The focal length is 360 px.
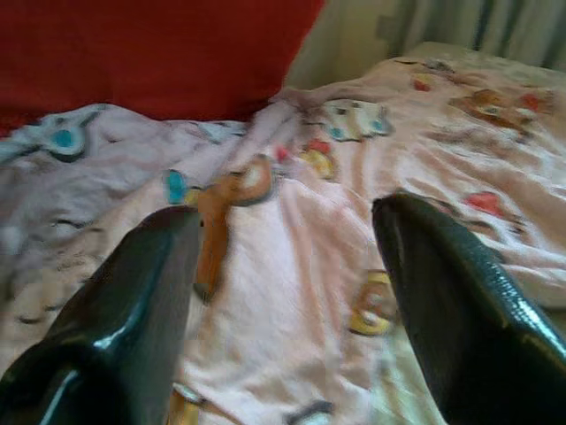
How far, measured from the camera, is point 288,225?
40.0 cm

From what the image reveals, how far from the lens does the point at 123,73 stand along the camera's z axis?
488 mm

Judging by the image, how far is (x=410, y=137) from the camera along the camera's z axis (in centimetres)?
70.5

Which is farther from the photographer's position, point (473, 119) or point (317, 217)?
point (473, 119)

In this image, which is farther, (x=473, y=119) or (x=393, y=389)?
(x=473, y=119)

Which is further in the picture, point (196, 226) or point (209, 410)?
point (209, 410)

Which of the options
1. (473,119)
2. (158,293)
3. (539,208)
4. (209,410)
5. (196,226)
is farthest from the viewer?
(473,119)

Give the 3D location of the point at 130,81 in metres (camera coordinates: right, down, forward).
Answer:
(-0.216, -0.185, 0.509)

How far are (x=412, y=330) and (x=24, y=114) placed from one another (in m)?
0.51

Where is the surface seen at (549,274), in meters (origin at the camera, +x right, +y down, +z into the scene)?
(0.325, 0.078, 0.421)

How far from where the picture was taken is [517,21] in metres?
1.10

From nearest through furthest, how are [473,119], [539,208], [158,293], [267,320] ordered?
[158,293], [267,320], [539,208], [473,119]

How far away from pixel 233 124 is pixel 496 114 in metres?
0.61

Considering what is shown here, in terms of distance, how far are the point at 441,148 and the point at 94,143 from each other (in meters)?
0.60

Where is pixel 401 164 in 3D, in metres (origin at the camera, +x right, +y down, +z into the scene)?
(0.219, -0.081, 0.630)

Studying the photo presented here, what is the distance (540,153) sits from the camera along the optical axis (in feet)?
2.29

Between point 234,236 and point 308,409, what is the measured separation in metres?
0.17

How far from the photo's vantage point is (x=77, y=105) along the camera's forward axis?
480 mm

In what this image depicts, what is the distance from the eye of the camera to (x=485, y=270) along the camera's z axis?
0.06 meters

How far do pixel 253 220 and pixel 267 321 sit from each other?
0.332 ft

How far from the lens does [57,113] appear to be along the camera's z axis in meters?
0.47

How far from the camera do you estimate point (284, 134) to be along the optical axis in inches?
26.22

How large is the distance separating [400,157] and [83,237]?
1.721 feet
